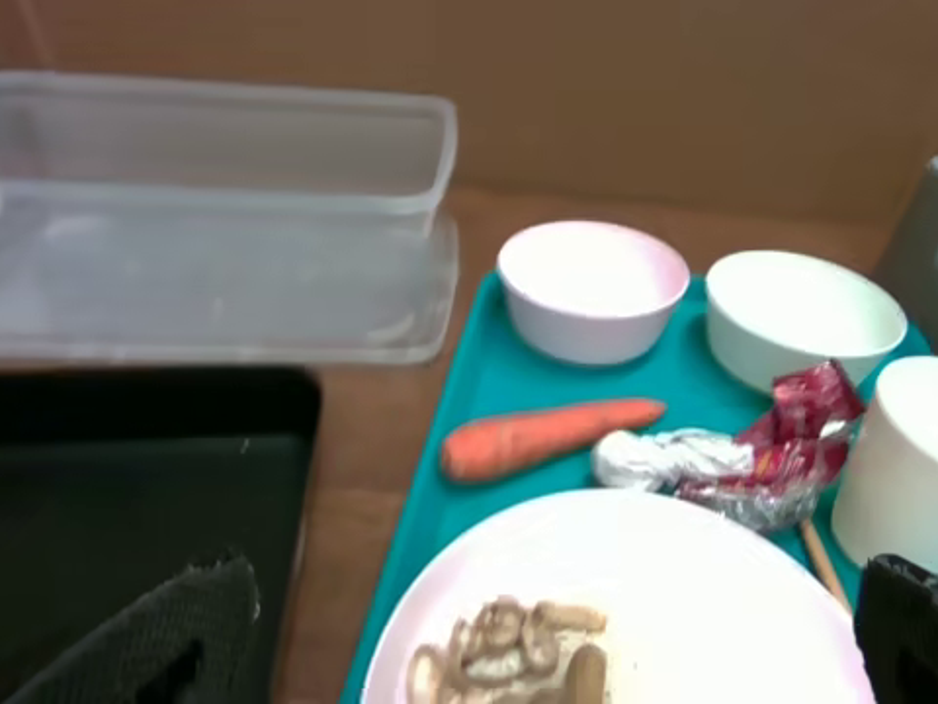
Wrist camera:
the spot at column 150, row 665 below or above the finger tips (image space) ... Below
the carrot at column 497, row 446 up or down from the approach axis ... Down
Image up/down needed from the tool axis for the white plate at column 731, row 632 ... Down
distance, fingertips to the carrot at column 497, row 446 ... 20.5 centimeters
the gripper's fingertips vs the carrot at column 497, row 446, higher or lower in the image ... Lower
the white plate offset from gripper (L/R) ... 7.0 centimeters right
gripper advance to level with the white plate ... 10.5 centimeters
